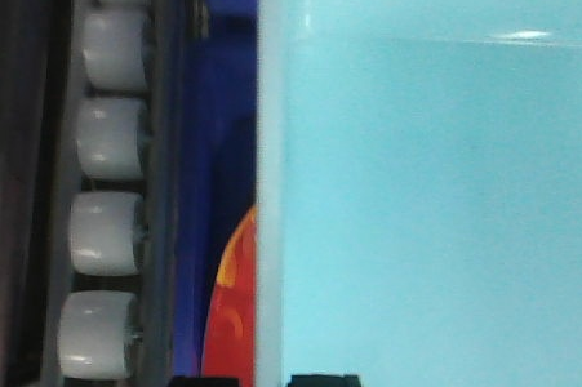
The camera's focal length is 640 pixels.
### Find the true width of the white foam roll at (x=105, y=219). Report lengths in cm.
The white foam roll at (x=105, y=219) is roughly 2.7 cm across.

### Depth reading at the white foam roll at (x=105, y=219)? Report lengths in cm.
The estimated depth of the white foam roll at (x=105, y=219) from the camera is 24.1 cm.

